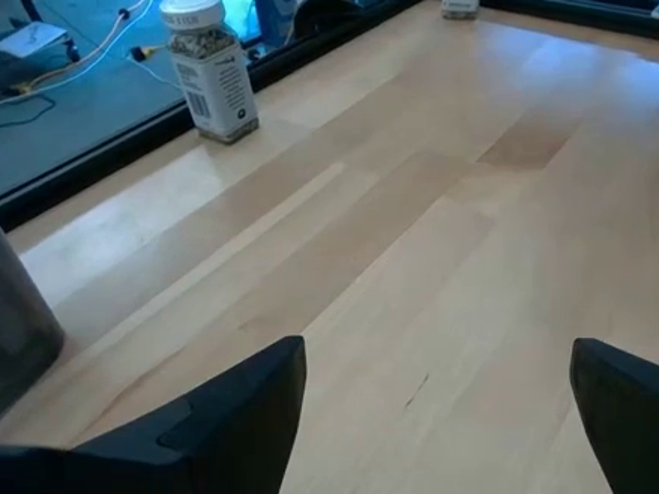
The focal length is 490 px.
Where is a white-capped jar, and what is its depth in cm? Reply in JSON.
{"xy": [203, 42], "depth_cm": 36.2}
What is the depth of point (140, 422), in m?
0.067
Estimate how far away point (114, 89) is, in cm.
262.7
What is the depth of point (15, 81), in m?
2.721
